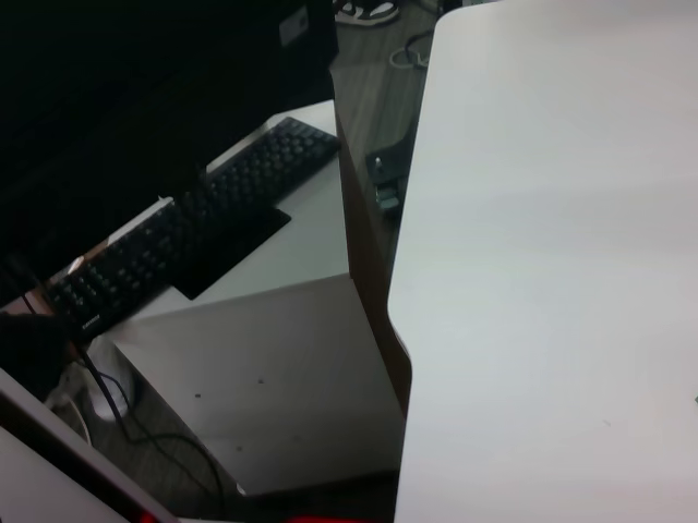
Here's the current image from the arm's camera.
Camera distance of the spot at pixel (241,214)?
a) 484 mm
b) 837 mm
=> b)
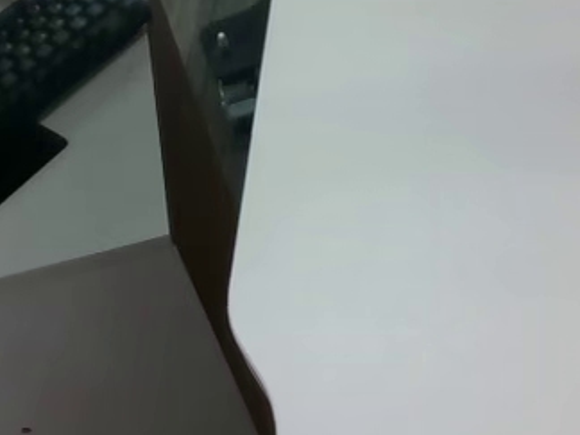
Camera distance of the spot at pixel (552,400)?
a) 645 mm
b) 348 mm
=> b)
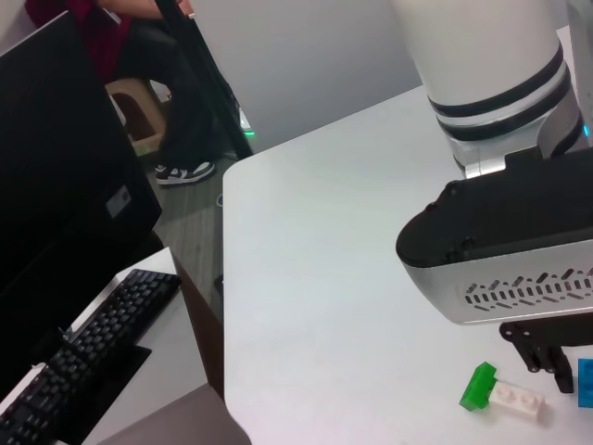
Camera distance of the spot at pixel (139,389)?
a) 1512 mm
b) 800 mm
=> b)
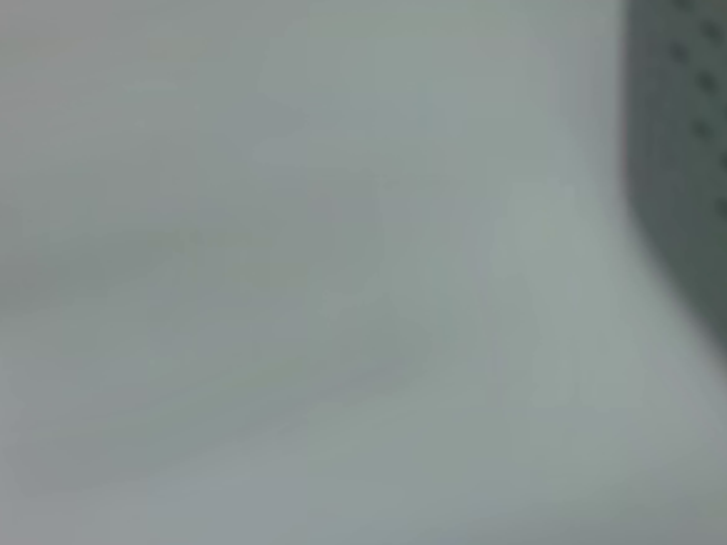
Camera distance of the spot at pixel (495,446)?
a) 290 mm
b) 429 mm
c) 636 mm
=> a)
